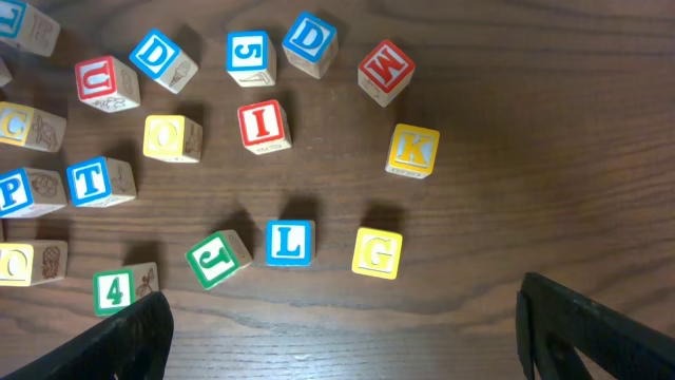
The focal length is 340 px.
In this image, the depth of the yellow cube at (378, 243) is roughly 22.9 cm.
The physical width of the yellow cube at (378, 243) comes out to 3.0 cm.
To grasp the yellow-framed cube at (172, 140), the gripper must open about 4.0 cm.
